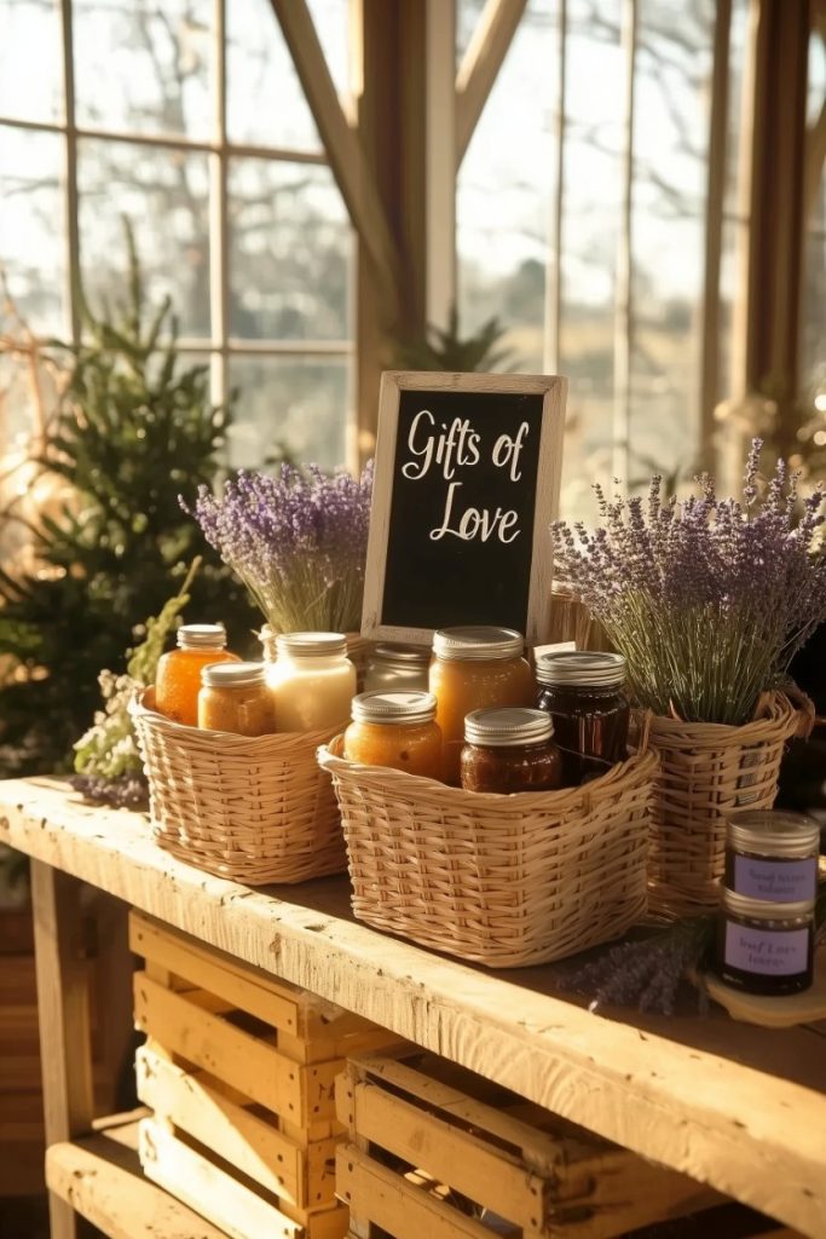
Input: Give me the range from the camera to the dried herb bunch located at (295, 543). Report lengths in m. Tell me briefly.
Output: 1.90 meters, roughly.
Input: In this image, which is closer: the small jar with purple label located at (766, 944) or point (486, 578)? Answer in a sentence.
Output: The small jar with purple label located at (766, 944) sits closer.
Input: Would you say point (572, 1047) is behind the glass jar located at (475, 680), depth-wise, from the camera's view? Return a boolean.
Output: false
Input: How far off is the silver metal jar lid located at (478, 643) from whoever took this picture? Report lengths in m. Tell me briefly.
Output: Roughly 1.70 meters.
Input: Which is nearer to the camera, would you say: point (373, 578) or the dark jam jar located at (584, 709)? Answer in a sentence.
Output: The dark jam jar located at (584, 709) is the nearer one.
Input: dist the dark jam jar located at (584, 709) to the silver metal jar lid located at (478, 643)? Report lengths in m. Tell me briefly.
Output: About 0.12 meters, straight-line.
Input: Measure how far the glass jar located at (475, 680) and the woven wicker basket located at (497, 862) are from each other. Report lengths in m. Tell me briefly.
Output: Best guess: 0.19 meters.
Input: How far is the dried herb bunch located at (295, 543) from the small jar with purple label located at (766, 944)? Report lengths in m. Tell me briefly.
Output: Best guess: 0.59 meters.
